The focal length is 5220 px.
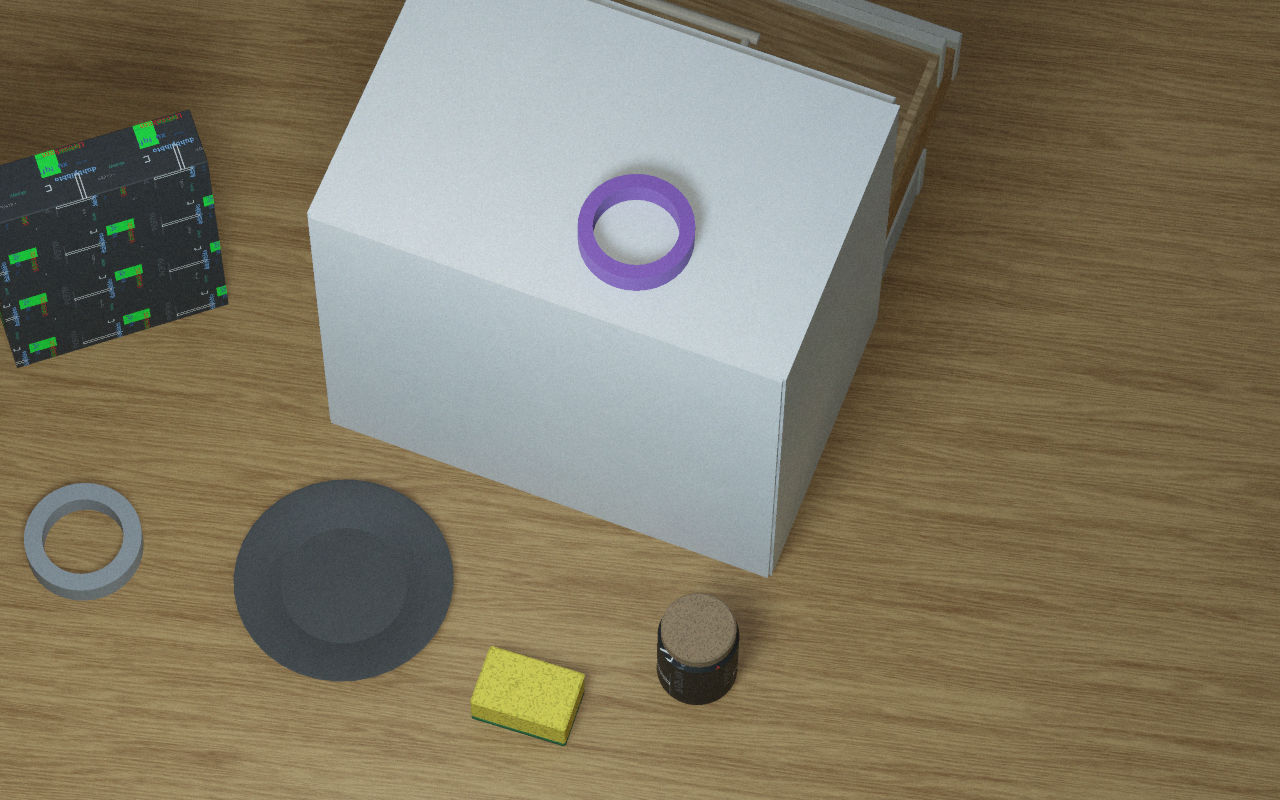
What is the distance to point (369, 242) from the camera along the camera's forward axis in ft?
14.971

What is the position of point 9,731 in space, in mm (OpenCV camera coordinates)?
(-580, 305, 4810)

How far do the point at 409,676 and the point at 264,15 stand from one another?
0.718m

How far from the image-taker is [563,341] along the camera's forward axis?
459.2 centimetres

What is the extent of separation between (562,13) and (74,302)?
0.576 m

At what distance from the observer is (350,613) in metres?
4.858

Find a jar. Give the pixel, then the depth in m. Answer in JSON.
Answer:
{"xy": [697, 649], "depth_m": 4.738}

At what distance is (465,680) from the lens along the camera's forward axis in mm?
4834

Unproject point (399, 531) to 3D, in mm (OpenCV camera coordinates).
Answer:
(-225, 123, 4888)

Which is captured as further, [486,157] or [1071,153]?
[1071,153]

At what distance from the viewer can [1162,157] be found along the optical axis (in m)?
5.074

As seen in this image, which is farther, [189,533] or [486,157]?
[189,533]

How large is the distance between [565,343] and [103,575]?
0.546m

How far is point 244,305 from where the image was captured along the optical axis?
4.999 meters

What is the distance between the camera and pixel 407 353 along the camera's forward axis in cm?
474.0

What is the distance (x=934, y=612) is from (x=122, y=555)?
0.758 metres

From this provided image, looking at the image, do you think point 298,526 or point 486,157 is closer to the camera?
point 486,157

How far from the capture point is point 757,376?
4506 millimetres
